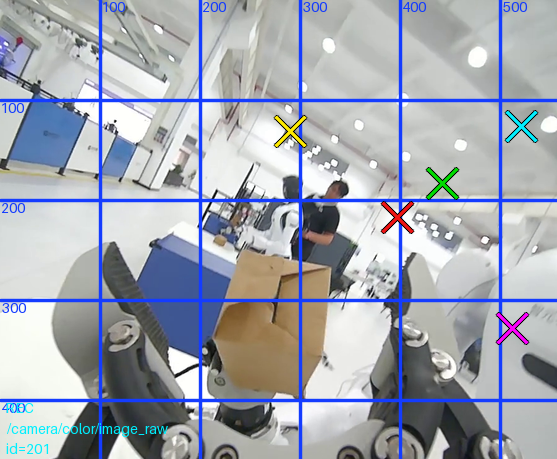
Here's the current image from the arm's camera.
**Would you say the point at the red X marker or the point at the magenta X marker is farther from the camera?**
the point at the red X marker

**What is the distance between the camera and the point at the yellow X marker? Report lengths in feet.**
around 24.6 ft

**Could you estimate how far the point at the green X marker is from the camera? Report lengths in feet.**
around 22.6 ft

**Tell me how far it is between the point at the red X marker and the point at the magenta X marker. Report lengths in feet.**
around 24.7 ft

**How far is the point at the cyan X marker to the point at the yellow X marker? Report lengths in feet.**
around 15.3 ft

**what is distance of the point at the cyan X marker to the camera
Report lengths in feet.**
around 15.0 ft

